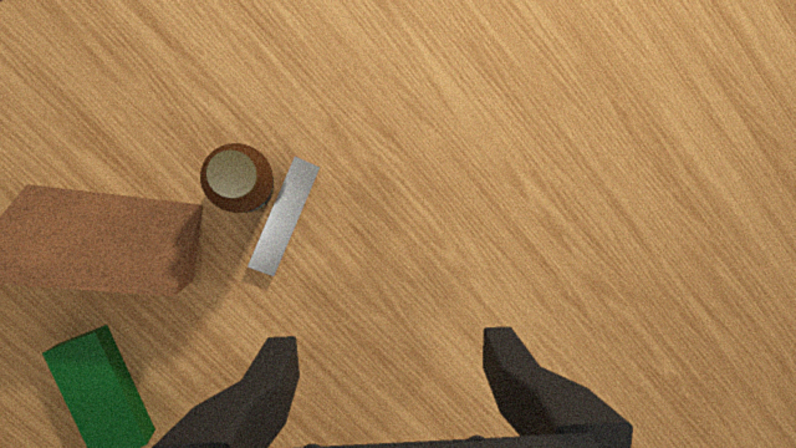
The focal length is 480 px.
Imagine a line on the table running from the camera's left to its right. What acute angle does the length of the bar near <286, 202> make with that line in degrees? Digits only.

67

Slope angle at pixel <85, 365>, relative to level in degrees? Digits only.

0

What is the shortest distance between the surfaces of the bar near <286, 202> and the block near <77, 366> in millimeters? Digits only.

123

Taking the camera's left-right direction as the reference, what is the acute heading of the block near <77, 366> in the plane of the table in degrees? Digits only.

69

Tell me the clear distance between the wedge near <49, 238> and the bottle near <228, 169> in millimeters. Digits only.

15

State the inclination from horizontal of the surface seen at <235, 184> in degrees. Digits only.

0

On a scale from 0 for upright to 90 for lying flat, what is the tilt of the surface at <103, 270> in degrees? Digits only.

39

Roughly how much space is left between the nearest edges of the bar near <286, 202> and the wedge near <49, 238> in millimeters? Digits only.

44

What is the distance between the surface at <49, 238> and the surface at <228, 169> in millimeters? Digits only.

162

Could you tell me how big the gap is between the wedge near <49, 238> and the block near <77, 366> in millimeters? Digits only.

43

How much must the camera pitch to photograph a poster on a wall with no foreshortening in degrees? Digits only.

76

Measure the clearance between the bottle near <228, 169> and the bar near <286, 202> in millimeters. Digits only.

5

